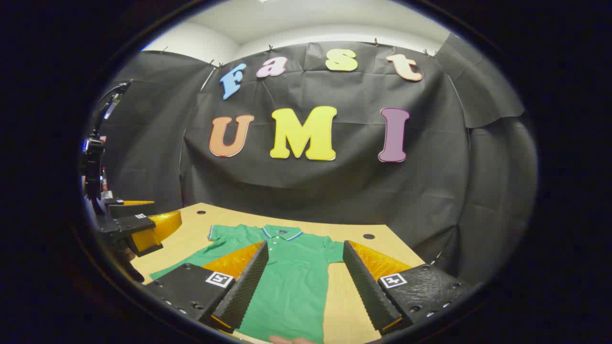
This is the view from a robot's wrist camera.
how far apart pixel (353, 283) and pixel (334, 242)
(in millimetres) 242
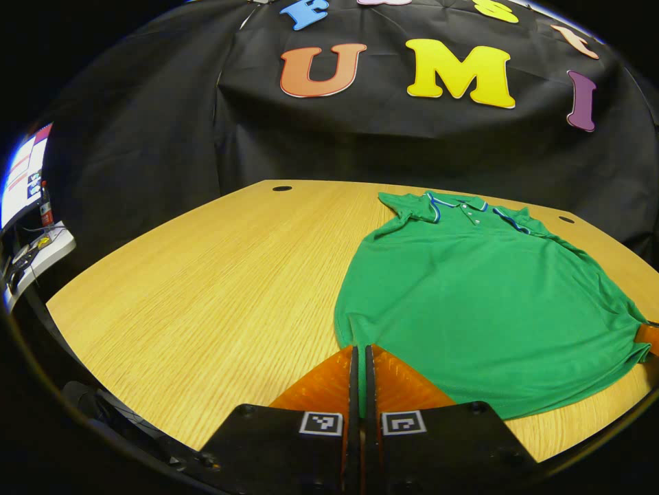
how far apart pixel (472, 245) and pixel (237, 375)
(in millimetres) 310
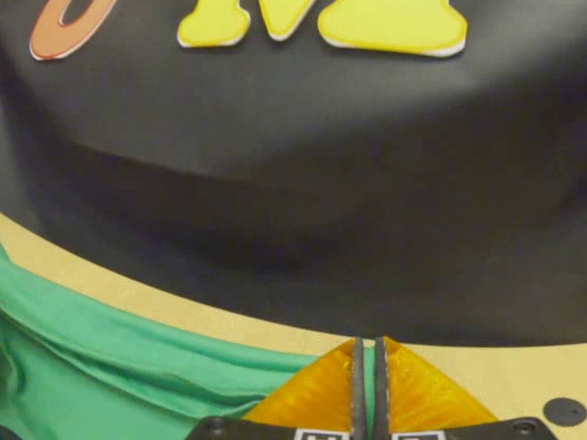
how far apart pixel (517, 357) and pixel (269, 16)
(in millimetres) 541
